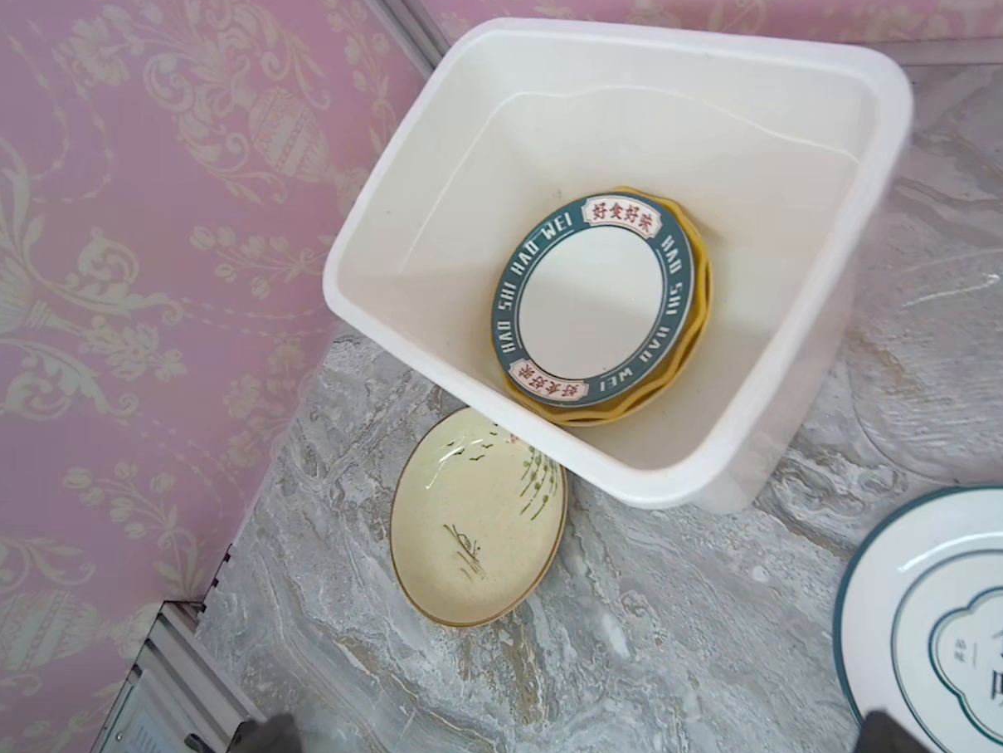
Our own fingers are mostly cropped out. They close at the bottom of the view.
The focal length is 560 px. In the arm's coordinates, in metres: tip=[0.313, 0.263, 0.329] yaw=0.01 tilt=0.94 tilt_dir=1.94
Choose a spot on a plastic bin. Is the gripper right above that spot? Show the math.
Plastic bin: pixel (754, 128)
Where the gripper would land: (786, 689)
Error right in the picture ~ 0.041 m, after correcting for the viewing angle (in raw pixels, the point is left of the landing spot)
Error up in the picture ~ 0.292 m
Picture right, in the arm's axes = (cos(yaw), sin(yaw)) = (cos(0.01), sin(0.01)) = (1.000, 0.010)
Picture up, in the arm's axes = (-sin(yaw), cos(yaw)) = (-0.010, 1.000)
Move = error right * picture right + error up * picture up = 0.041 * (1.000, 0.010) + 0.292 * (-0.010, 1.000) = (0.038, 0.292) m
New position = tip + move = (0.313, 0.263) + (0.038, 0.292) = (0.351, 0.555) m
Length of the move = sqrt(0.038**2 + 0.292**2) = 0.294 m
Lined up (within 0.02 m)? 0.294 >= 0.02, so no
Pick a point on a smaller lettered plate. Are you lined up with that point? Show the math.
Smaller lettered plate: pixel (594, 297)
Where the gripper would land: (786, 689)
Error right in the picture ~ -0.107 m
Error up in the picture ~ 0.286 m
Picture right, in the arm's axes = (cos(yaw), sin(yaw)) = (cos(0.01), sin(0.01)) = (1.000, 0.010)
Picture up, in the arm's axes = (-sin(yaw), cos(yaw)) = (-0.010, 1.000)
Move = error right * picture right + error up * picture up = -0.107 * (1.000, 0.010) + 0.286 * (-0.010, 1.000) = (-0.110, 0.285) m
New position = tip + move = (0.313, 0.263) + (-0.110, 0.285) = (0.203, 0.548) m
Length of the move = sqrt((-0.110)**2 + 0.285**2) = 0.305 m
Lined up (within 0.02 m)? 0.305 >= 0.02, so no
